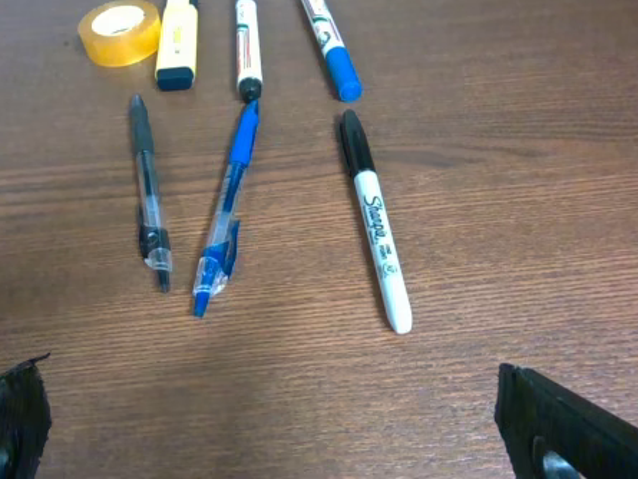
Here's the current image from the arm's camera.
Prompt: Tell the distance of the fingers tips to the yellow highlighter near (174, 75).
Response: 0.250 m.

Prompt: In a straight line, how far is the marker near (356, 148) from the fingertips?
Response: 0.183 m.

